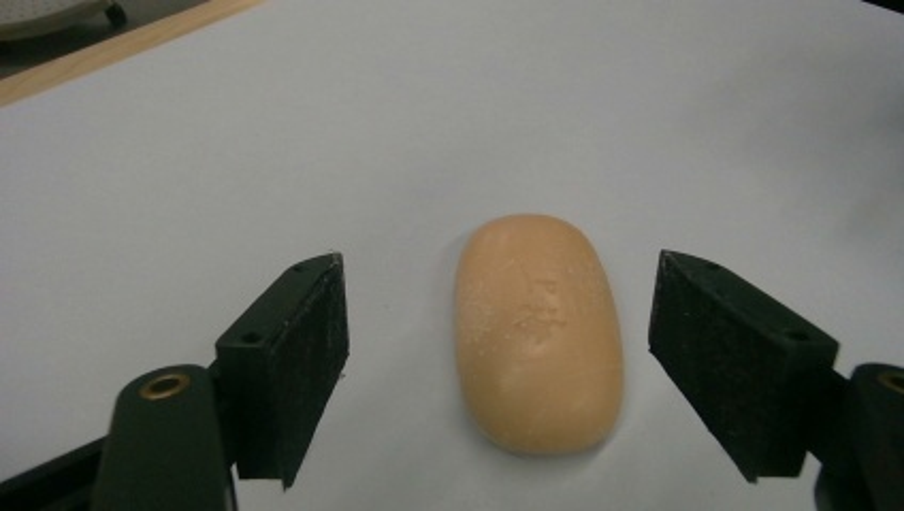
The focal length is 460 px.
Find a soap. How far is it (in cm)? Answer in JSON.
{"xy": [538, 343], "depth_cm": 15.2}
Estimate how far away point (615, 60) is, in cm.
27.4
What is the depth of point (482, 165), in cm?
23.1
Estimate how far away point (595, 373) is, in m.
0.149
